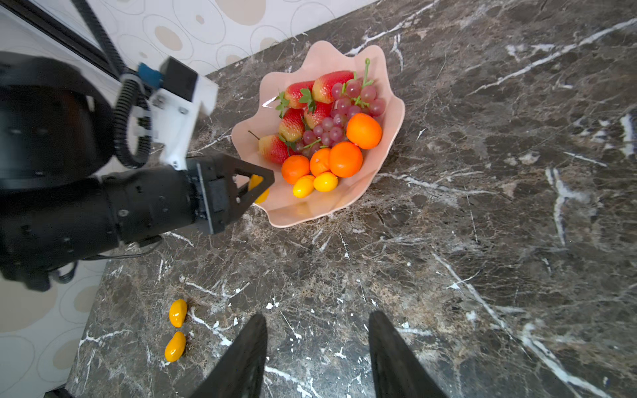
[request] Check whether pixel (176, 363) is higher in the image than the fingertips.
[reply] No.
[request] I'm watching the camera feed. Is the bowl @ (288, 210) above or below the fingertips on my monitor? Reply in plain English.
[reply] The bowl @ (288, 210) appears above the fingertips in the picture.
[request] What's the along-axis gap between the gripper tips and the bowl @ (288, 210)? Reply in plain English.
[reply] 19 cm or so.
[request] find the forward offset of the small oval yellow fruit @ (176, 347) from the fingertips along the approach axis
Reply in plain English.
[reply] Approximately 15 cm.
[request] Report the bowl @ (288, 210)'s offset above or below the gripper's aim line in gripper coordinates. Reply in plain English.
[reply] The up/down move of the end effector in its own frame that lines it up with the bowl @ (288, 210) is 6 cm down.
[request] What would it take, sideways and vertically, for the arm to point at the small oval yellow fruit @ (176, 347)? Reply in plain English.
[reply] That's 22 cm to the left and 26 cm down.
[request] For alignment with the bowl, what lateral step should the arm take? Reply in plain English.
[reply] Looks like 4 cm to the left.
